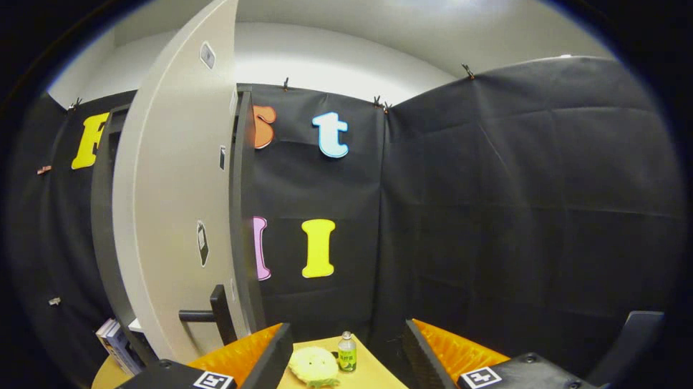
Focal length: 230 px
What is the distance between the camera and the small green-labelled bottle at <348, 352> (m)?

0.571 metres.

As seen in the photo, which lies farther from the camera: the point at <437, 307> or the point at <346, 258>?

The point at <346, 258>.

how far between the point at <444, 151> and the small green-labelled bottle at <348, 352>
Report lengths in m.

0.897 metres.

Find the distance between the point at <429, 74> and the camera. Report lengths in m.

1.429 metres.

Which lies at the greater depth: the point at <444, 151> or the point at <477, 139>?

The point at <444, 151>.

